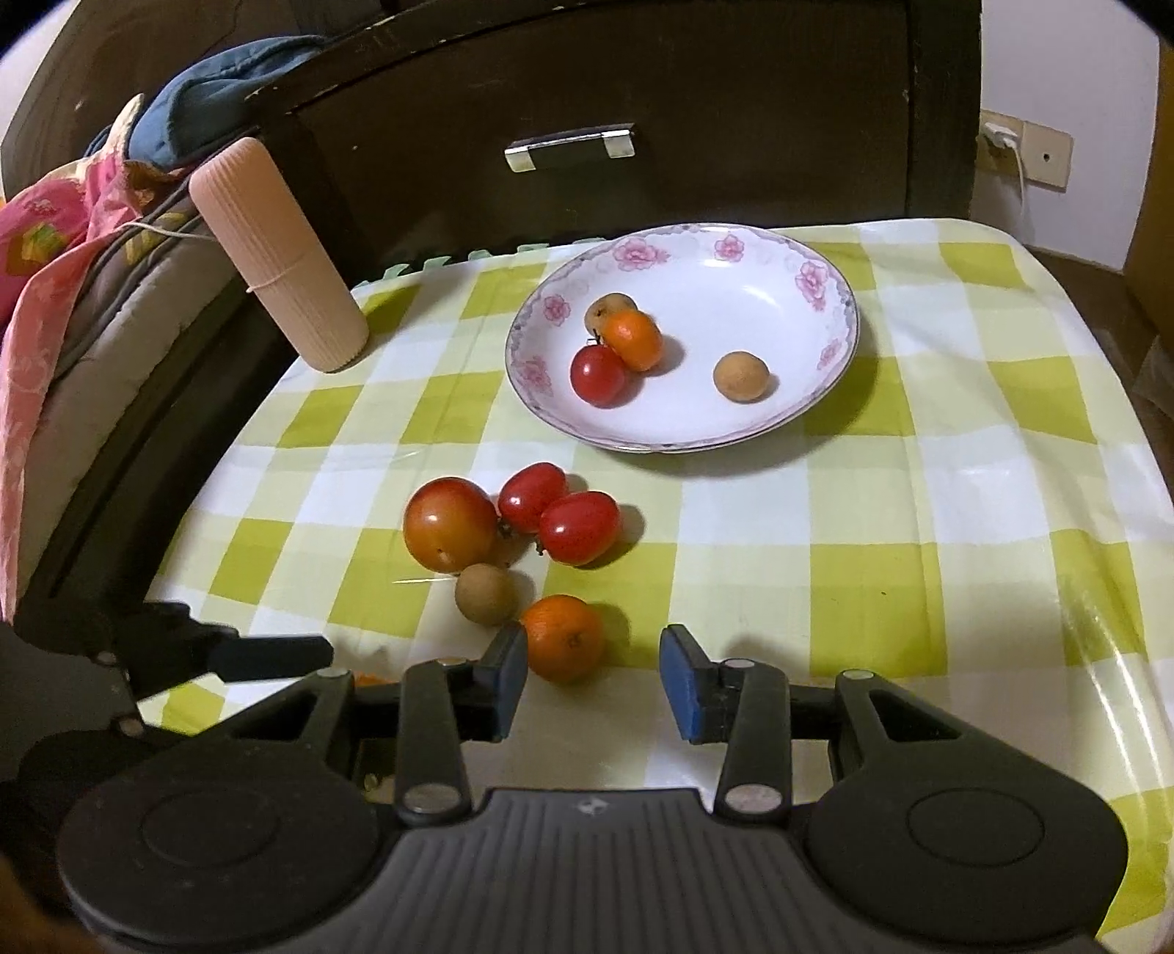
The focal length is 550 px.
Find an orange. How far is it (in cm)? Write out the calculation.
Pixel: (563, 638)
Endpoints: (556, 595), (574, 682)
Size in pixels = √((574 - 556)² + (682 - 595)²) = 89 px
True size ≈ 3.3 cm
Distance from the camera = focal length × true size / size in pixels = 550 × 3.3 / 89 = 20.4 cm
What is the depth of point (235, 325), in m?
0.38
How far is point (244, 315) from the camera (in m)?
0.39
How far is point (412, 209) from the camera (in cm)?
38.9
